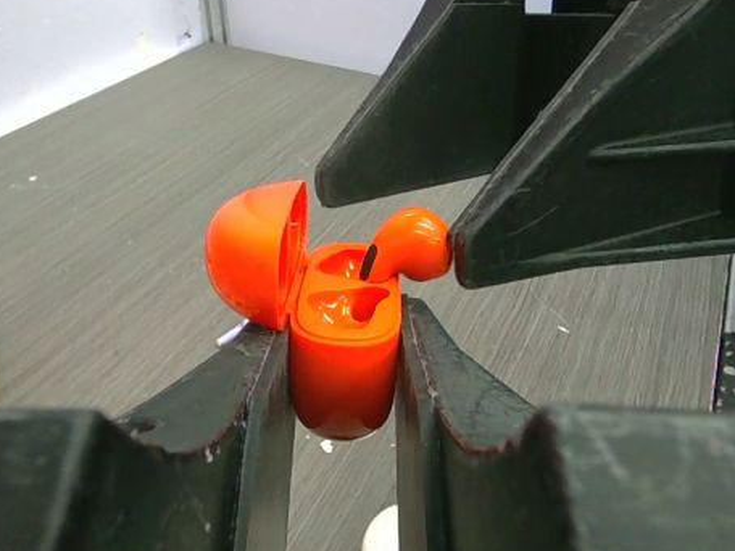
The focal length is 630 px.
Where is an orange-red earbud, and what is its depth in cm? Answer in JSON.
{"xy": [408, 244], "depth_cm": 12.6}
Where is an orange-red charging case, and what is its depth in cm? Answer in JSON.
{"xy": [348, 387], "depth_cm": 10.9}
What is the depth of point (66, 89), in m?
0.762
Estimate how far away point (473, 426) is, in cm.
7.3
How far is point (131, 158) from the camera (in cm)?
63.6
